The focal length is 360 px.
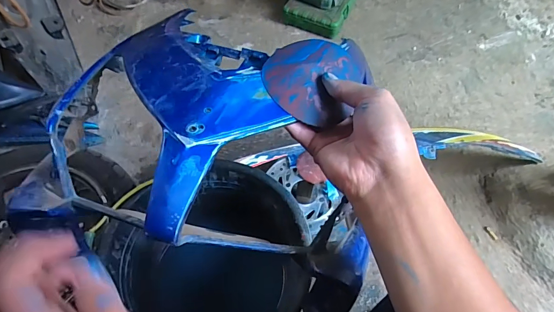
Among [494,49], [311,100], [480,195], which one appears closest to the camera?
[311,100]

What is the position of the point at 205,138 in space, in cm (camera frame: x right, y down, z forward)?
(-5.3, -1.3, 26.3)

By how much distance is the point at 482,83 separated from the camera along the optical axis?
110.1 cm

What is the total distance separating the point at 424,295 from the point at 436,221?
0.174ft

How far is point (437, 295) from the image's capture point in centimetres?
24.6

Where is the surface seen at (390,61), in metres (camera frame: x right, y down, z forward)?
(0.361, -0.301, 1.126)

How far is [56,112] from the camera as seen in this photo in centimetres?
32.8

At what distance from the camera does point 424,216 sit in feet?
0.832

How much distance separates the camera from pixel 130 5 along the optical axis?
1.238 metres

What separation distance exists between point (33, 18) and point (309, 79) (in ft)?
2.762

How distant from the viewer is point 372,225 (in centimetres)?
27.0

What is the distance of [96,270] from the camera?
21.9cm

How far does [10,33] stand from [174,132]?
831 millimetres

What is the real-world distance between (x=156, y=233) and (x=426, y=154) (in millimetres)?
674

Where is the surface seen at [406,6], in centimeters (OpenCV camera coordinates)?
(47.5, -54.5, 129.0)

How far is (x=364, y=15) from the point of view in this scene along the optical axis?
4.070 ft

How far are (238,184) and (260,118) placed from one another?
1.268 ft

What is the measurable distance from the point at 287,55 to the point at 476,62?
1.041 m

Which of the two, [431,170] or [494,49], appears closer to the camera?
[431,170]

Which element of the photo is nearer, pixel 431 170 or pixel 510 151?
pixel 510 151

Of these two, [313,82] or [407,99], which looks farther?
[407,99]

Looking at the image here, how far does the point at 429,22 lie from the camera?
1249 mm

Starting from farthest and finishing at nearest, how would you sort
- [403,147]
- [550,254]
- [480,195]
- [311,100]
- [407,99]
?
[407,99]
[480,195]
[550,254]
[311,100]
[403,147]
